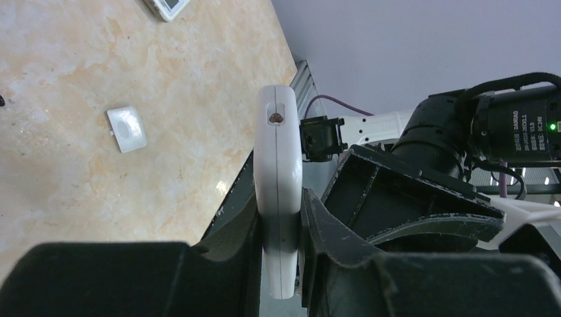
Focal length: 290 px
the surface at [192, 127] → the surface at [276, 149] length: 14 in
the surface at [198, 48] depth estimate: 17 in
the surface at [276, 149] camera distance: 4 in
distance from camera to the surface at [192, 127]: 17 in
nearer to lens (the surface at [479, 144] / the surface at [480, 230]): The surface at [480, 230]
